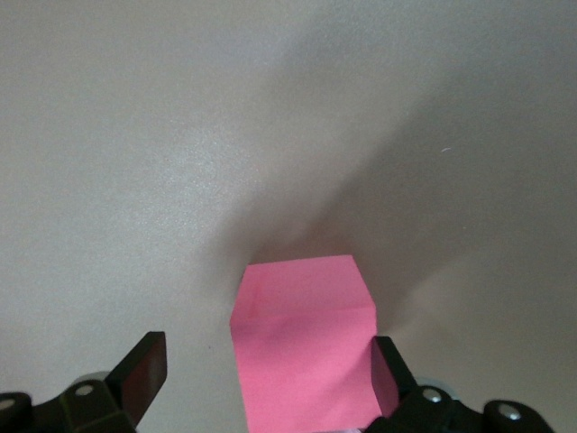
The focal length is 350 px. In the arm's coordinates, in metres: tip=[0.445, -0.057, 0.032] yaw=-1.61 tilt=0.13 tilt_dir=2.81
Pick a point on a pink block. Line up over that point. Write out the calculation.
Pink block: at (303, 320)
Spot straight below the gripper: (269, 352)
Gap right in the image ≈ 0.017 m
Gap up in the image ≈ 0.026 m
Image right, in the arm's axes = (cos(yaw), sin(yaw)) = (cos(-1.61), sin(-1.61)) = (-0.039, -0.999)
Image up, in the arm's axes = (-sin(yaw), cos(yaw)) = (0.999, -0.039)
Move = gap right * image right + gap up * image up = 0.017 * (-0.039, -0.999) + 0.026 * (0.999, -0.039) = (0.025, -0.018) m
Goal = tip + move = (0.445, -0.057) + (0.025, -0.018) = (0.470, -0.075) m
Length of the move = sqrt(0.025^2 + (-0.018)^2) = 0.031 m
Lined up before moving (within 0.02 m)? 0.031 >= 0.02, so no
